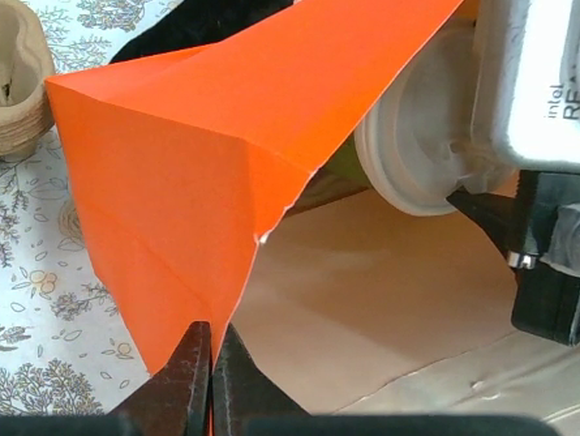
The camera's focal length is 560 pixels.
Question: Work out whether the surface at (x=540, y=56) or the surface at (x=452, y=114) is the more distant one.
Answer: the surface at (x=452, y=114)

Question: What's the camera depth reading for the surface at (x=44, y=114)? [inches]
Answer: 12.7 in

Question: Distance from camera: which is greater, the surface at (x=39, y=153) or the surface at (x=278, y=400)?
Answer: the surface at (x=39, y=153)

Question: does the surface at (x=531, y=5) exceed 7 in in distance from the camera
Yes or no?
Answer: no

Question: camera to the surface at (x=35, y=370) distance pls
[inches]
Answer: 12.1 in

Question: I need the actual distance from the surface at (x=44, y=114) to the surface at (x=540, y=56), not the on-screen one. [inches]
Answer: 11.4 in

